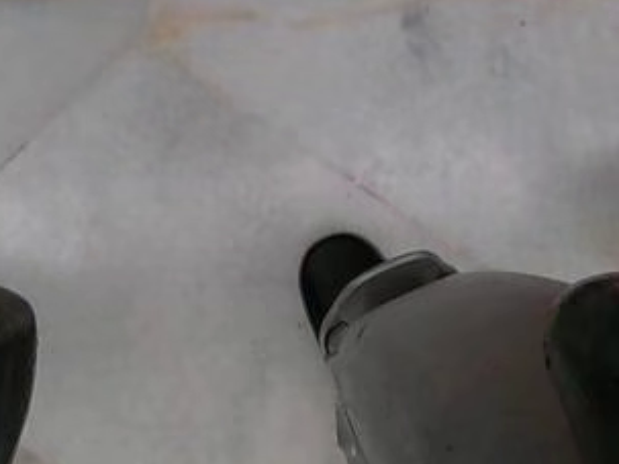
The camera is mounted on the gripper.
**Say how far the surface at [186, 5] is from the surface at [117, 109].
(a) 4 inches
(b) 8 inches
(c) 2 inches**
(a)

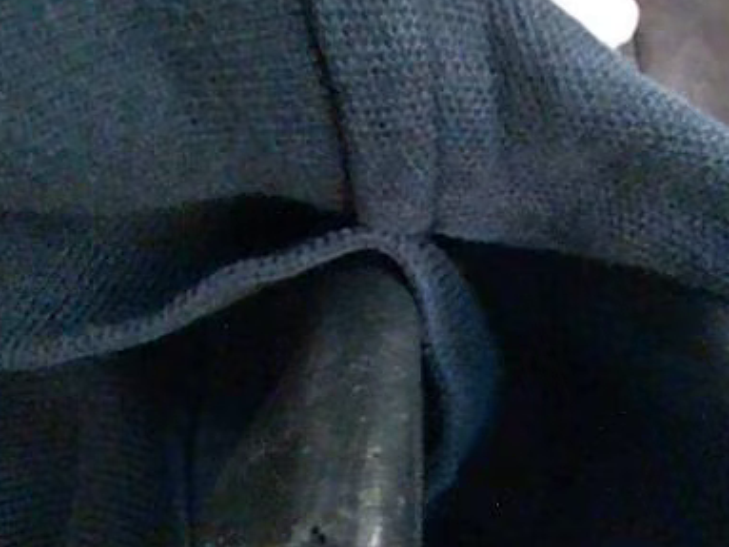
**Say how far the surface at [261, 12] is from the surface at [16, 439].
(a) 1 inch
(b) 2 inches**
(b)

